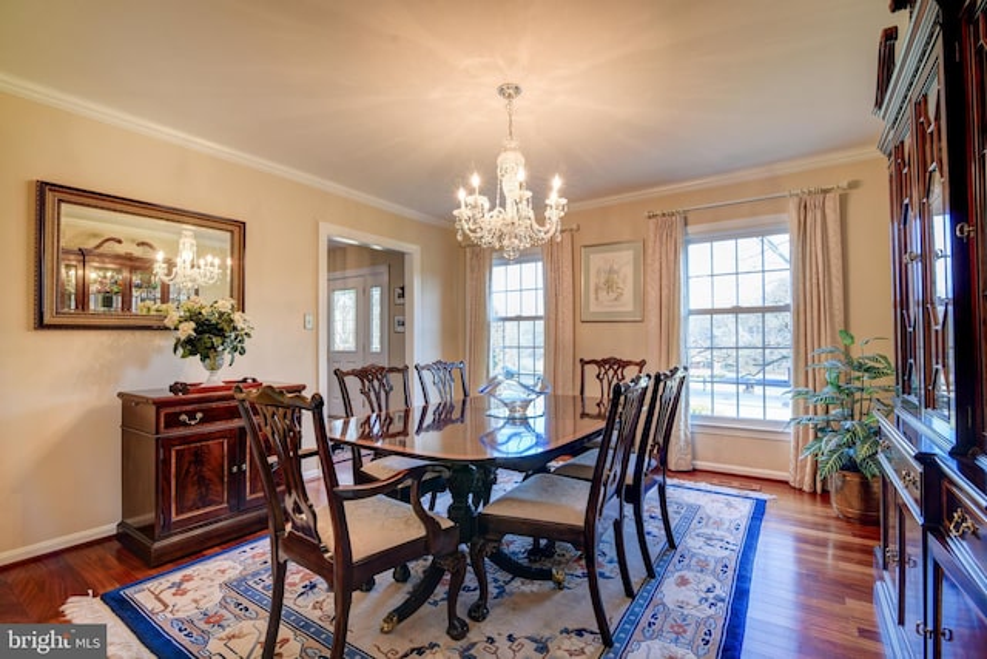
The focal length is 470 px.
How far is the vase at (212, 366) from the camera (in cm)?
292.8
